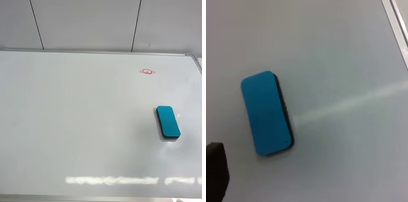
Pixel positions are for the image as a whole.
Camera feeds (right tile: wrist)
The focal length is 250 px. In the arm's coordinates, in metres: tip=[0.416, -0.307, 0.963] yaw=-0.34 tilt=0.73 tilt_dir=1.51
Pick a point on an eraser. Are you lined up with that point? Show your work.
Eraser: at (267, 112)
Where the gripper would land if it went straight down: (370, 176)
Gap right in the image ≈ -0.142 m
Gap up in the image ≈ 0.090 m
Image right, in the arm's axes = (cos(yaw), sin(yaw)) = (cos(-0.34), sin(-0.34)) = (0.943, -0.333)
Image up, in the arm's axes = (-sin(yaw), cos(yaw)) = (0.333, 0.943)
Move = gap right × image right + gap up × image up = -0.142 × (0.943, -0.333) + 0.090 × (0.333, 0.943) = (-0.104, 0.132) m
New position = tip + move = (0.416, -0.307) + (-0.104, 0.132) = (0.312, -0.175) m
Distance to move = √((-0.104)² + 0.132²) = 0.168 m
Lined up (within 0.02 m)? 0.168 ≥ 0.02, so no
